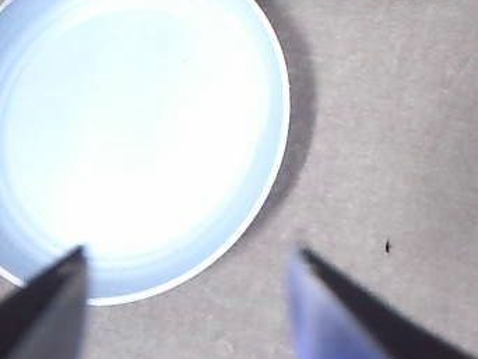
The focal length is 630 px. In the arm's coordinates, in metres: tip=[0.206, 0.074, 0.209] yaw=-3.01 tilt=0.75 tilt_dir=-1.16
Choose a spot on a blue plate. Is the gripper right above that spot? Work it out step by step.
Blue plate: at (118, 120)
Going straight down, the gripper lands at: (289, 336)
Gap right in the image ~ -0.091 m
Gap up in the image ~ 0.117 m
Image right, in the arm's axes = (cos(yaw), sin(yaw)) = (cos(-3.01), sin(-3.01)) = (-0.991, -0.131)
Image up, in the arm's axes = (-sin(yaw), cos(yaw)) = (0.131, -0.991)
Move = gap right * image right + gap up * image up = -0.091 * (-0.991, -0.131) + 0.117 * (0.131, -0.991) = (0.106, -0.104) m
New position = tip + move = (0.206, 0.074) + (0.106, -0.104) = (0.312, -0.030) m
Length of the move = sqrt(0.106**2 + (-0.104)**2) = 0.148 m
Lined up (within 0.02 m)? 0.148 >= 0.02, so no
